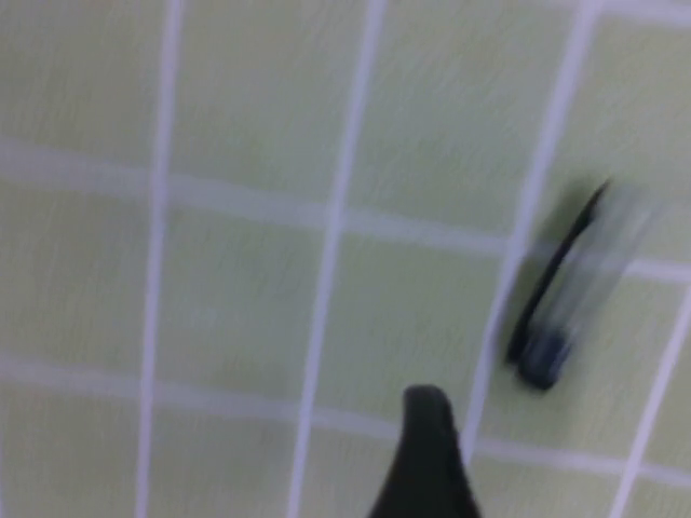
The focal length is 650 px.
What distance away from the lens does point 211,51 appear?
6.31 inches

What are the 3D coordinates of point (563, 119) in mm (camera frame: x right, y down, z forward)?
(53, -37, 158)

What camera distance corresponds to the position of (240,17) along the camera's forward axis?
0.516 ft

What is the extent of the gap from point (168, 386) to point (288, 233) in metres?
0.06

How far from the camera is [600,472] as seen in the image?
187 mm

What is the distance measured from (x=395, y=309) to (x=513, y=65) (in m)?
0.07

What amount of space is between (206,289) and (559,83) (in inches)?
4.10

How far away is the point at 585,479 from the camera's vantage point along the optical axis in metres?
0.19

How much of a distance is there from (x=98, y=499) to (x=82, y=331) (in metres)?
0.06

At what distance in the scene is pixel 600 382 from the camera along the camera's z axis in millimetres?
178

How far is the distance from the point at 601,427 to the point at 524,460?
0.076 feet

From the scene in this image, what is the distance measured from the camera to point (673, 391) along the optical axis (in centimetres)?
17.7

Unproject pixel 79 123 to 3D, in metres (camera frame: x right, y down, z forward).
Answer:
(-0.067, -0.038, 0.168)

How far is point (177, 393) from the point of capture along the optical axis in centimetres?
19.1

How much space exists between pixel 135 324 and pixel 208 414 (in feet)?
0.11

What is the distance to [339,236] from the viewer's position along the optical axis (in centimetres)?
17.2

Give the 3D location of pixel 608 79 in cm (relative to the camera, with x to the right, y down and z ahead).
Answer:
(6.2, -4.5, 15.3)

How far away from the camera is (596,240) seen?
16.6 cm
